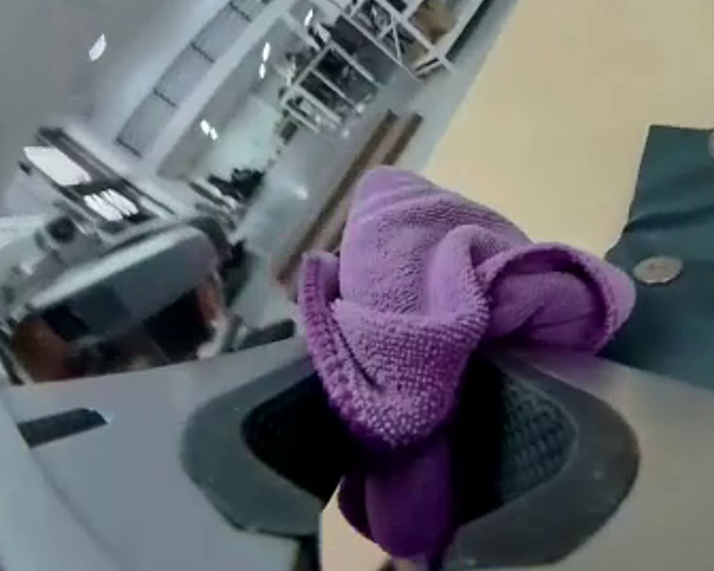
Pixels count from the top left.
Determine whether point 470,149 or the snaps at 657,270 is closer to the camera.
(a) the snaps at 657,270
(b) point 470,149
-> a
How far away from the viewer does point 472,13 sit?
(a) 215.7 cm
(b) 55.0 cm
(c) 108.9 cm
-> a
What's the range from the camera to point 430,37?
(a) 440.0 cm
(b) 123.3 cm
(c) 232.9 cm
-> c
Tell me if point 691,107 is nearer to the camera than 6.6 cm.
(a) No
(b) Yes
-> a
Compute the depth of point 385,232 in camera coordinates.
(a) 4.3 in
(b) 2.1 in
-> a
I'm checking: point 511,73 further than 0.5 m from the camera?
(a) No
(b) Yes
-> a
